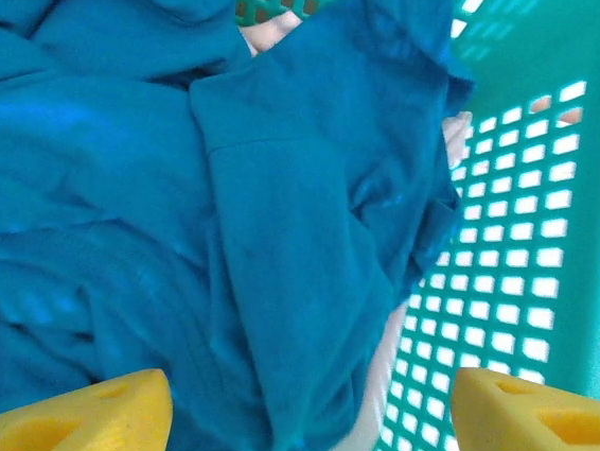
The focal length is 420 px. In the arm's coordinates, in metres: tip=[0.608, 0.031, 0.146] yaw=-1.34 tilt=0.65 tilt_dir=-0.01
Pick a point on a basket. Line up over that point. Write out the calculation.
Basket: pixel (515, 279)
Going straight down, the gripper lands at: (292, 371)
Offset right in the picture: about 0.084 m
Offset up in the picture: about 0.028 m
Picture right, in the arm's axes = (cos(yaw), sin(yaw)) = (cos(-1.34), sin(-1.34)) = (0.229, -0.973)
Picture up, in the arm's axes = (-sin(yaw), cos(yaw)) = (0.973, 0.229)
Move = offset right * picture right + offset up * picture up = 0.084 * (0.229, -0.973) + 0.028 * (0.973, 0.229) = (0.046, -0.075) m
Goal = tip + move = (0.608, 0.031) + (0.046, -0.075) = (0.654, -0.044) m
Length of the move = sqrt(0.046^2 + (-0.075)^2) = 0.088 m
Lined up already (within 0.02 m)? 0.088 >= 0.02, so no
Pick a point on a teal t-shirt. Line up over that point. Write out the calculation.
Teal t-shirt: pixel (177, 193)
Going straight down, the gripper lands at: (292, 371)
Offset right in the picture: about -0.037 m
Offset up in the picture: about 0.056 m
Picture right, in the arm's axes = (cos(yaw), sin(yaw)) = (cos(-1.34), sin(-1.34)) = (0.229, -0.973)
Picture up, in the arm's axes = (-sin(yaw), cos(yaw)) = (0.973, 0.229)
Move = offset right * picture right + offset up * picture up = -0.037 * (0.229, -0.973) + 0.056 * (0.973, 0.229) = (0.046, 0.049) m
Goal = tip + move = (0.608, 0.031) + (0.046, 0.049) = (0.654, 0.080) m
Length of the move = sqrt(0.046^2 + 0.049^2) = 0.067 m
Lined up already (within 0.02 m)? 0.067 >= 0.02, so no
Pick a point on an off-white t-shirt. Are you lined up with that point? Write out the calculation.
Off-white t-shirt: pixel (380, 388)
Going straight down, the gripper lands at: (292, 371)
Offset right in the picture: about 0.047 m
Offset up in the picture: about -0.017 m
Picture right, in the arm's axes = (cos(yaw), sin(yaw)) = (cos(-1.34), sin(-1.34)) = (0.229, -0.973)
Picture up, in the arm's axes = (-sin(yaw), cos(yaw)) = (0.973, 0.229)
Move = offset right * picture right + offset up * picture up = 0.047 * (0.229, -0.973) + (-0.017) * (0.973, 0.229) = (-0.006, -0.050) m
Goal = tip + move = (0.608, 0.031) + (-0.006, -0.050) = (0.602, -0.019) m
Length of the move = sqrt((-0.006)^2 + (-0.050)^2) = 0.050 m
Lined up (within 0.02 m)? 0.050 >= 0.02, so no
